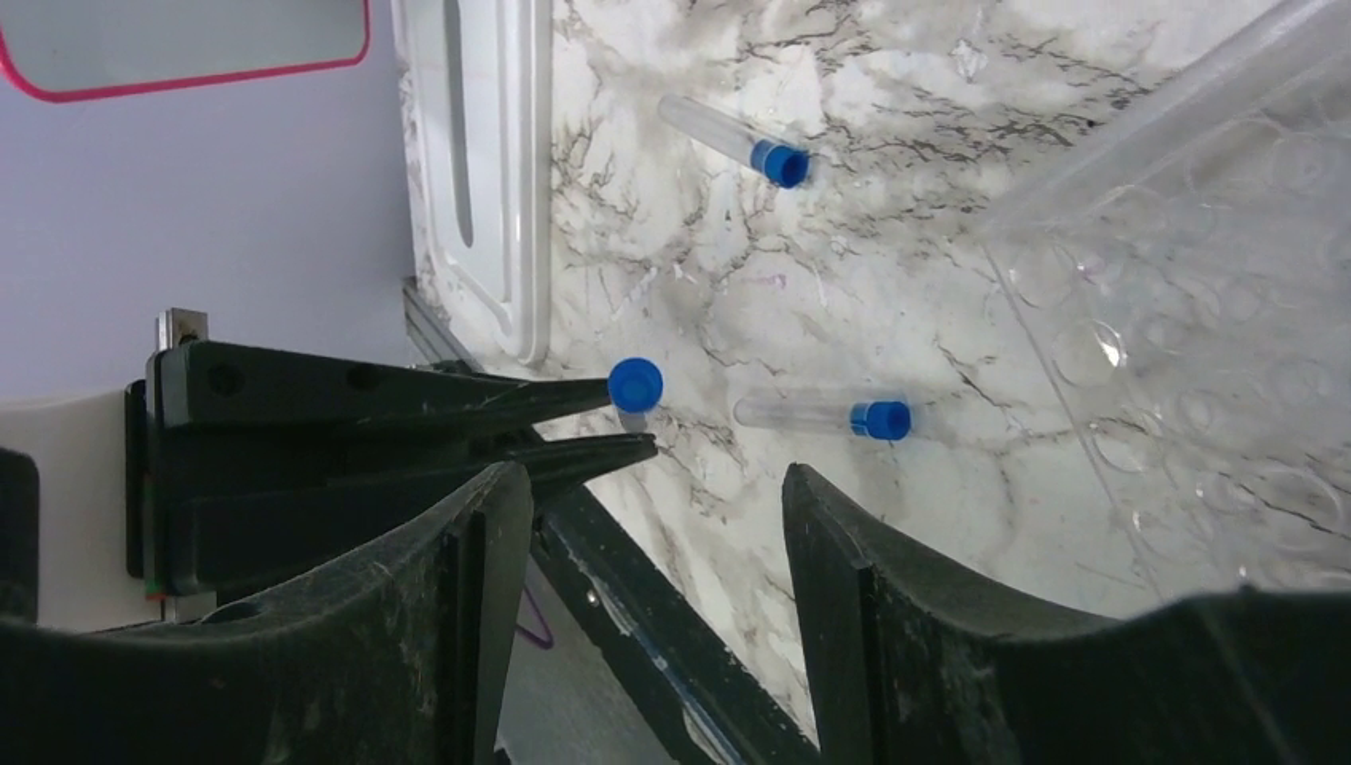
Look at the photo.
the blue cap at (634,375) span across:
1.3 centimetres
